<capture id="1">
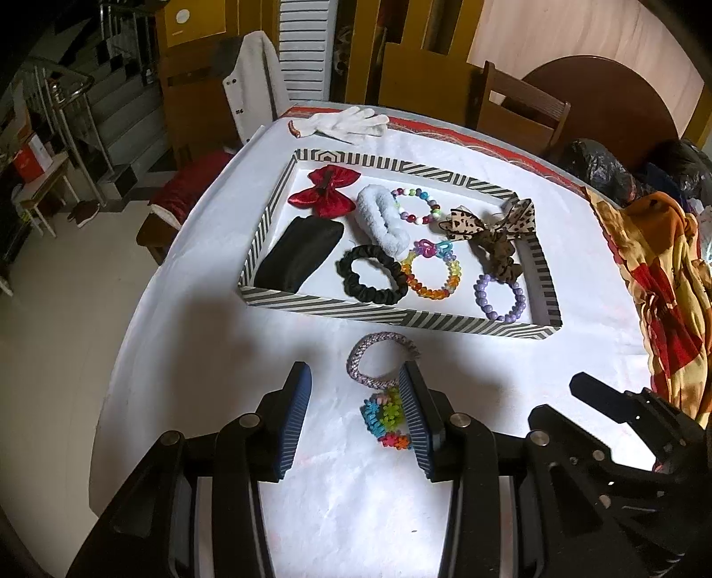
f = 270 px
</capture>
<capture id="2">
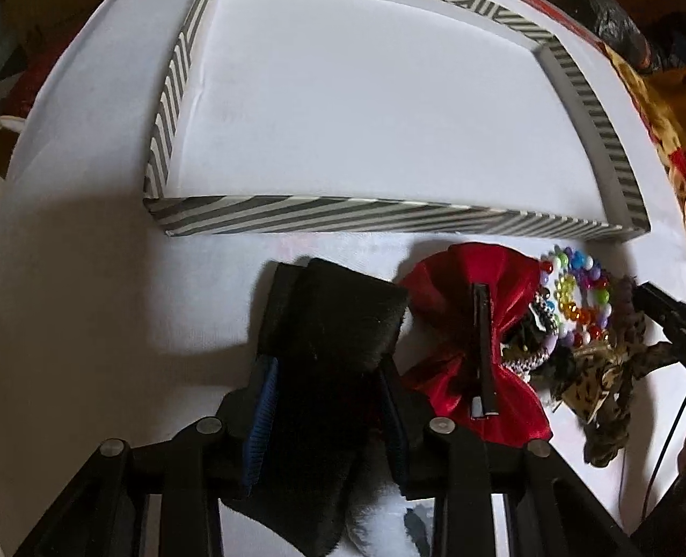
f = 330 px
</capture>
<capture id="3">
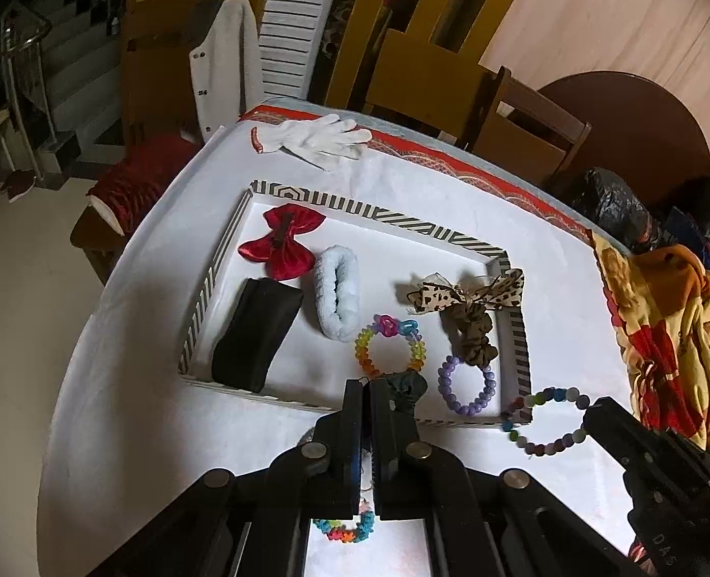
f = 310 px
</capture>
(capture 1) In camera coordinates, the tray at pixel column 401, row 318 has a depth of 23.9 centimeters.
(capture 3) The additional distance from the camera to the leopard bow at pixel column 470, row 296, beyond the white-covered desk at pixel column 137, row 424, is 13.8 centimeters.
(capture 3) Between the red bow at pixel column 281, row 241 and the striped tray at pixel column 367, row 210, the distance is 10.8 centimeters.
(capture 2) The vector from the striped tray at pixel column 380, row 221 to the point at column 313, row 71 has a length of 10.9 centimeters.
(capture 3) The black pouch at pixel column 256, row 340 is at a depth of 24.2 centimeters.
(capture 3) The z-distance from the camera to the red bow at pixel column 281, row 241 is 31.0 centimeters.
